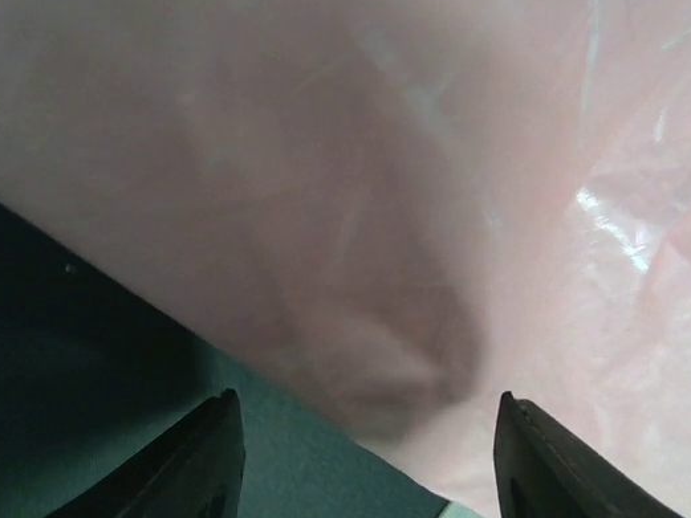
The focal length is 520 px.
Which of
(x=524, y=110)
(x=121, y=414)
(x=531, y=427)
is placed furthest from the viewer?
(x=524, y=110)

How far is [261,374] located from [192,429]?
0.105 ft

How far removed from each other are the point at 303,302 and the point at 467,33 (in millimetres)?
66

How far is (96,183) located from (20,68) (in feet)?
0.063

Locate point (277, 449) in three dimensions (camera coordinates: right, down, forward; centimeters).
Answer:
(-1.5, 4.3, 11.7)

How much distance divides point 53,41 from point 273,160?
0.038 meters

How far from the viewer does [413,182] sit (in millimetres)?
110

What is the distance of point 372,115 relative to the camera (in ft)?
0.335

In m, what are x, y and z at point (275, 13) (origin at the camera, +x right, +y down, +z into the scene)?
(-0.012, -0.043, 0.090)

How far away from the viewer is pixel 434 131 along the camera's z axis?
10.9 cm

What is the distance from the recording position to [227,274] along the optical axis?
0.098 meters

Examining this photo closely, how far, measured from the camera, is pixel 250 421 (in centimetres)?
11.2

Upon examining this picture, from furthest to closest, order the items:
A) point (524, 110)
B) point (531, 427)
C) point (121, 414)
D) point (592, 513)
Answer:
point (524, 110) > point (121, 414) > point (531, 427) > point (592, 513)

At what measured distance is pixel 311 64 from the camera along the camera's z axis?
0.095m

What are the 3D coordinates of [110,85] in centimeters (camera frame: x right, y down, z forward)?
(-3.7, -2.8, 8.2)

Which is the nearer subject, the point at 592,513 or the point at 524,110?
the point at 592,513

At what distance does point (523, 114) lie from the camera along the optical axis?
0.390ft

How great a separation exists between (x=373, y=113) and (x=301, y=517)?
0.095 metres

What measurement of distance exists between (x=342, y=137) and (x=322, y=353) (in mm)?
45

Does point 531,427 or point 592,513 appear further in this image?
point 531,427

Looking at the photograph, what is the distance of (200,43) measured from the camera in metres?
0.086

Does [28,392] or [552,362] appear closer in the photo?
[28,392]

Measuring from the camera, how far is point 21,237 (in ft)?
0.273
